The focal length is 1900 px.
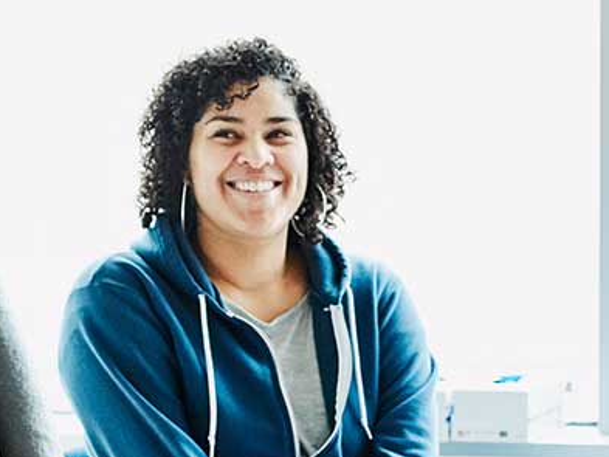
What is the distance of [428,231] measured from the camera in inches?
125

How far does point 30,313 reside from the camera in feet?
11.0

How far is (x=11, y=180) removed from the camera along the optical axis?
11.0 ft

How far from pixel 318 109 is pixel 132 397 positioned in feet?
1.70

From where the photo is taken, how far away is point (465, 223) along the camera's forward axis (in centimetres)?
314

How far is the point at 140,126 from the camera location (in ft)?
8.91

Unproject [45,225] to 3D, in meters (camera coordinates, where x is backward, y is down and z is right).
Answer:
(-3.36, 0.00, -0.44)

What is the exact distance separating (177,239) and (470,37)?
77cm

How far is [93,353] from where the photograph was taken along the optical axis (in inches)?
98.5

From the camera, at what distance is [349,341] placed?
8.46 ft

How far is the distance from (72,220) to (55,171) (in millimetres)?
90

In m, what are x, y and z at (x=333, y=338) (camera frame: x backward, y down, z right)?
(-2.58, 0.15, 0.04)

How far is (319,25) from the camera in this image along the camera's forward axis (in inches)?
125

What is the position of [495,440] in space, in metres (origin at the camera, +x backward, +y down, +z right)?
(-2.89, 0.33, 0.29)

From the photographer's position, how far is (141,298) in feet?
8.30

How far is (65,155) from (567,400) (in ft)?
3.18
